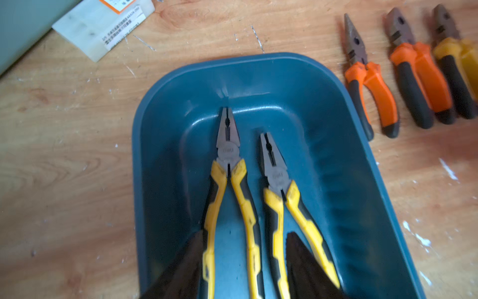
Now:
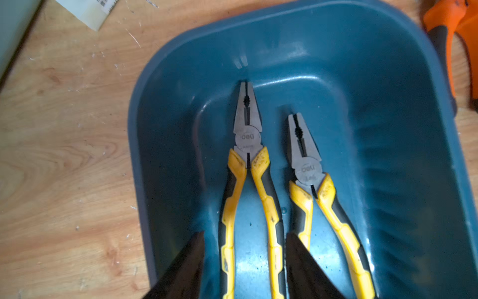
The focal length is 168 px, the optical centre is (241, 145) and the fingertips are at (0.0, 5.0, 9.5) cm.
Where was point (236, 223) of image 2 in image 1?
[217, 230]
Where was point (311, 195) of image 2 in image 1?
[281, 198]
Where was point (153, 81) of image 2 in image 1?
[154, 101]
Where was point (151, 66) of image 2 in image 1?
[154, 89]
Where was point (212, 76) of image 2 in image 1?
[200, 101]
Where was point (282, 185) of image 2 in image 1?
[257, 192]
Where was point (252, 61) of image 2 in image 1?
[232, 93]
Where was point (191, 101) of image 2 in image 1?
[181, 121]
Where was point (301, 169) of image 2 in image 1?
[272, 176]
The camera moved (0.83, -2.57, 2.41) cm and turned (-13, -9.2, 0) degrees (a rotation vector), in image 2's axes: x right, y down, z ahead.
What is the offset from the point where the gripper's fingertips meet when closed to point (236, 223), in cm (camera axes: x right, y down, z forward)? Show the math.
Same point in image 1: (217, 230)
Lens distortion: small
With the camera's turn undone = (217, 230) rotated by (13, 9.2, 0) degrees = (245, 186)
Parallax in y = 186 - 223 = -37 px
Pixels from centre = 186 - 145 = 41 px
Depth = (focal length × move down - pixels from centre × move ahead) / parallax = (168 × (-2.57) - 41 × 2.41) / (-37) = (-431.76 - 98.81) / (-37) = -530.57 / (-37) = 14.3 cm
Right of the camera ≈ -0.4 cm
Down from the camera ≈ 6.3 cm
From the fingertips = (right, down, depth) - fingertips = (-0.4, 6.3, 14.3) - (0.0, 5.0, 9.5) = (-0.4, 1.3, 4.8) cm
Is that point where the fingertips would close? no
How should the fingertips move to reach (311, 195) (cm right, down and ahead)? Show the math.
Same point in image 1: (281, 198)
Lens distortion: small
With the camera's turn undone = (281, 198) rotated by (13, 9.2, 0) degrees = (308, 160)
Parallax in y = 160 - 195 = -35 px
Pixels from centre = 160 - 145 = 15 px
Depth = (focal length × move down - pixels from centre × move ahead) / parallax = (168 × (-2.57) - 15 × 2.41) / (-35) = (-431.76 - 36.15) / (-35) = -467.91 / (-35) = 13.4 cm
Right of the camera ≈ 5.6 cm
Down from the camera ≈ 3.8 cm
From the fingertips = (right, down, depth) - fingertips = (5.6, 3.8, 13.4) - (0.0, 5.0, 9.5) = (5.6, -1.2, 3.9) cm
Is that point where the fingertips would close? no
